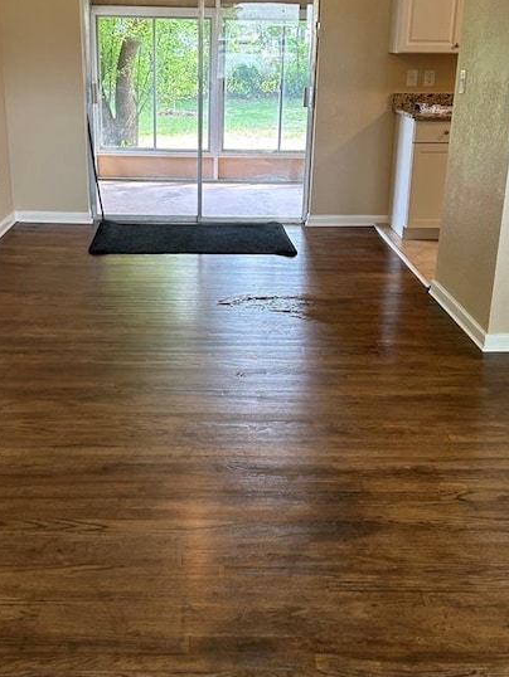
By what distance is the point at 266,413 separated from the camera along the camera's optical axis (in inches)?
127

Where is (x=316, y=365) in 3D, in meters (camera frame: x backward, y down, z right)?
(-3.70, 0.13, 0.31)

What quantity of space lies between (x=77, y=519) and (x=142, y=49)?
17.1 feet

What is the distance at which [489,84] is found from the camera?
3.79 metres

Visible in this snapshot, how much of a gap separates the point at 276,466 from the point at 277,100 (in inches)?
172

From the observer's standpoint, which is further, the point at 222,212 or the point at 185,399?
the point at 222,212

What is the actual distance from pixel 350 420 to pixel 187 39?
436 centimetres

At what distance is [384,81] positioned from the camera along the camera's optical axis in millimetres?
6045

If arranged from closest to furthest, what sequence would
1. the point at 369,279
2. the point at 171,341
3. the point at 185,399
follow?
1. the point at 185,399
2. the point at 171,341
3. the point at 369,279

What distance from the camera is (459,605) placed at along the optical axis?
7.20 ft

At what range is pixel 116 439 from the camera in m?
2.97

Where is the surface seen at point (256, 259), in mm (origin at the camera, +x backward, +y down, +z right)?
(-5448, -595, 13)

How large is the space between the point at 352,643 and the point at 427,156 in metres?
4.45

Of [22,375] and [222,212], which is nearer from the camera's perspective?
[22,375]

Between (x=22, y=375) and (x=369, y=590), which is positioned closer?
(x=369, y=590)

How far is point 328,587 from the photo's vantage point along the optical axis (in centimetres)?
224

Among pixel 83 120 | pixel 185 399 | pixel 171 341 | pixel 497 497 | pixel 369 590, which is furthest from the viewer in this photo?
pixel 83 120

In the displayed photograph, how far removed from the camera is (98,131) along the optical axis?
6.81 metres

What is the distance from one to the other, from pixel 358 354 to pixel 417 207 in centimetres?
245

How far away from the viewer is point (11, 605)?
2104mm

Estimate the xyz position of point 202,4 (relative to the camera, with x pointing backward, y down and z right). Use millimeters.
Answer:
(-5866, -2788, -433)

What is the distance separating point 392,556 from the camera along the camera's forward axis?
238cm

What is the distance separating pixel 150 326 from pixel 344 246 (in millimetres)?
2264
